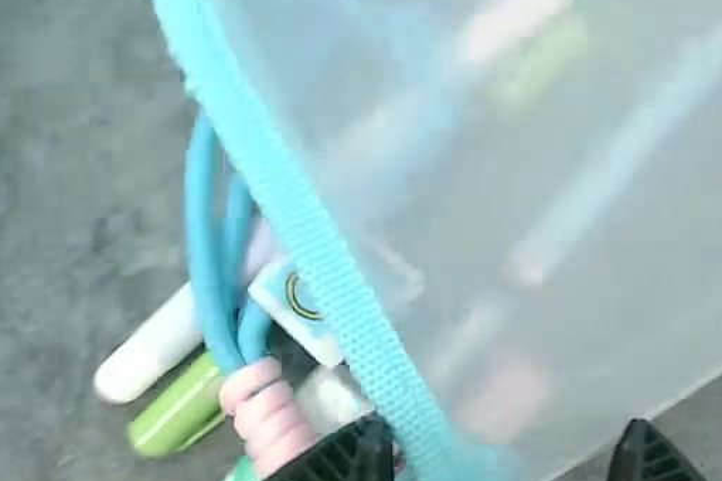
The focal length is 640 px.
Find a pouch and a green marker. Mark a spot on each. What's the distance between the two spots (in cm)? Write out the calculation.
Pouch: at (613, 204), depth ≈ 15.7 cm
Green marker: at (174, 402), depth ≈ 14.9 cm
Offset in the image plane ≈ 11.5 cm
Depth offset = 15.7 − 14.9 = 0.8 cm
Straight-line distance = √(offset in the image plane² + depth offset²) = √(11.5² + 0.8²) = 11.5 cm
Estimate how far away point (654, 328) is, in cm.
16.6
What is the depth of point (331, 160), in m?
0.14
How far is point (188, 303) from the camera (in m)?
0.15
